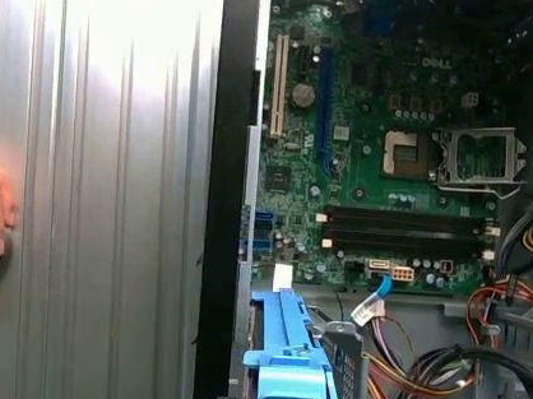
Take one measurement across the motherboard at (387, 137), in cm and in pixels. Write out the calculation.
Physical size ≈ 21.8 cm
Opposite edges: (369, 286), (400, 41)
Apparent size = √((400 - 369)² + (286 - 41)²) = 247 px
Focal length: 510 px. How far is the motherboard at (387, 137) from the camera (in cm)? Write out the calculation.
Depth = focal length · physical size / apparent size = 510 · 21.8 / 247 = 45.0 cm
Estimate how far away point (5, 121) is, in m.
0.443
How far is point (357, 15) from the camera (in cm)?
43.7
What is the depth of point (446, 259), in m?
0.441
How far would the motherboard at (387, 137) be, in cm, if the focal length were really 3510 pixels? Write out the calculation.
Depth = focal length · physical size / apparent size = 3510 · 21.8 / 247 = 309.8 cm
